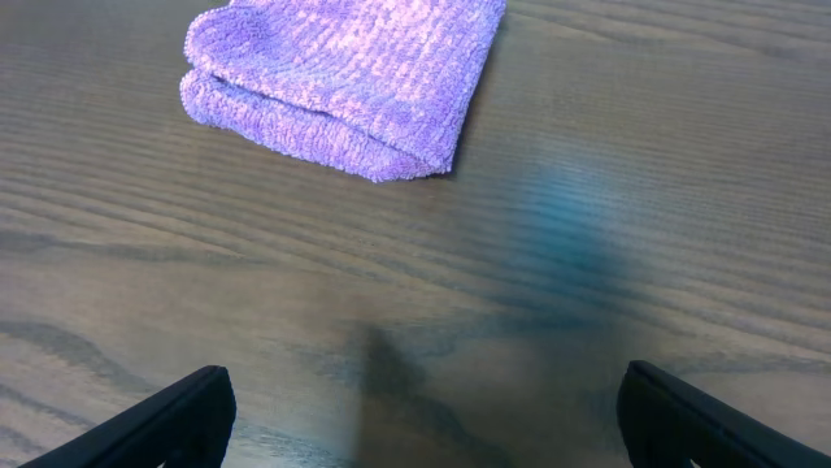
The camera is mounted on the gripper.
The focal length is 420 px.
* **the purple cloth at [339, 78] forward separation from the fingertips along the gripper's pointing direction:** 0.155 meters
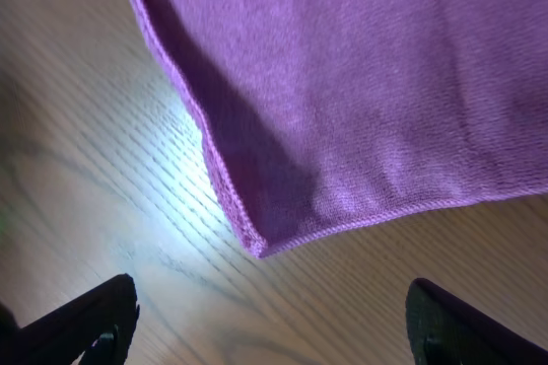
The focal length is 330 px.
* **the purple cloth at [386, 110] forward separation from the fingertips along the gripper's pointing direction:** 0.084 meters
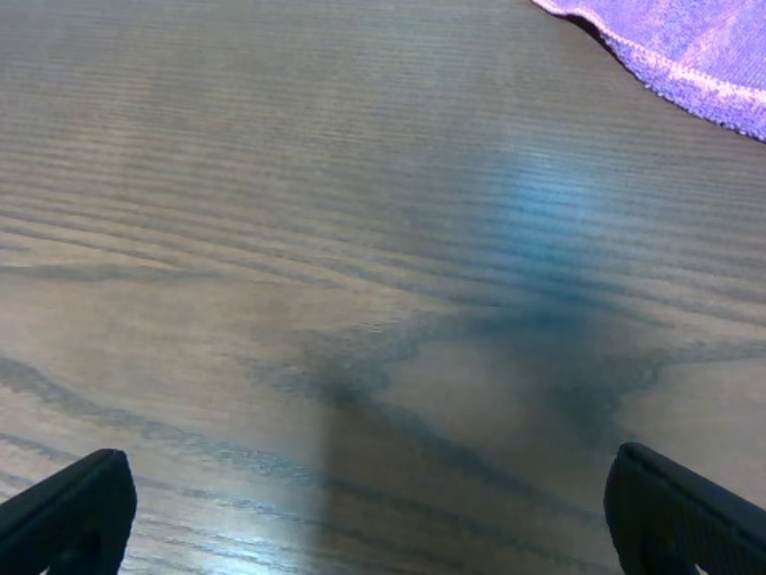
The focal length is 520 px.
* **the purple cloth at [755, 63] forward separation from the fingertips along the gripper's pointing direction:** 0.196 meters
